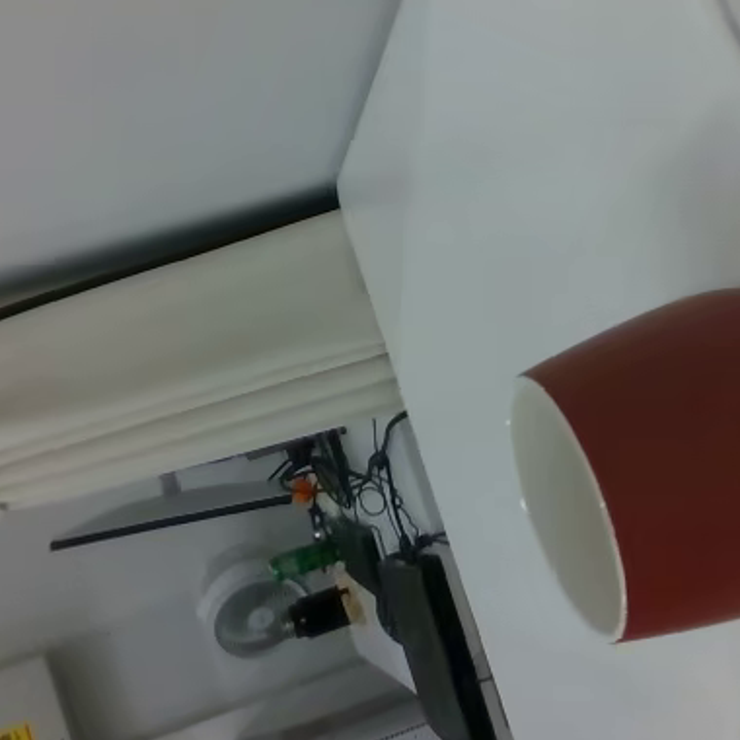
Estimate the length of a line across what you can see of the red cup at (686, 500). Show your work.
Actual size ≈ 8.7 cm
Endpoints: (649, 315), (711, 622)
Size in pixels = sqrt((711 - 649)^2 + (622 - 315)^2) = 313 px
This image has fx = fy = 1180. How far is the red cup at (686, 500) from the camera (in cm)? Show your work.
Depth = focal length * actual size / size in pixels = 1180 * 8.7 / 313 = 32.8 cm
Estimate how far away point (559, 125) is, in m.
0.484
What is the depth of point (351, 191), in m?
0.909
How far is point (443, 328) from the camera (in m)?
0.762
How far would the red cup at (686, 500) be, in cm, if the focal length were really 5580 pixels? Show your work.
Depth = focal length * actual size / size in pixels = 5580 * 8.7 / 313 = 155.1 cm
